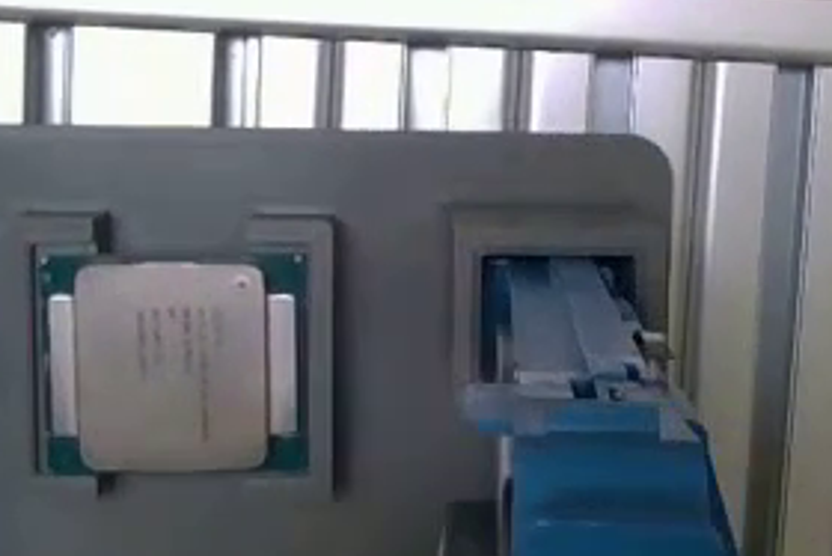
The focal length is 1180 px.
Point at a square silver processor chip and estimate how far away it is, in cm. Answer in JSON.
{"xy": [170, 334], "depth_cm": 23.5}
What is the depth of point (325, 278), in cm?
24.0
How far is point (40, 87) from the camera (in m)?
0.252
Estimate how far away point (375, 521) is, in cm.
24.8
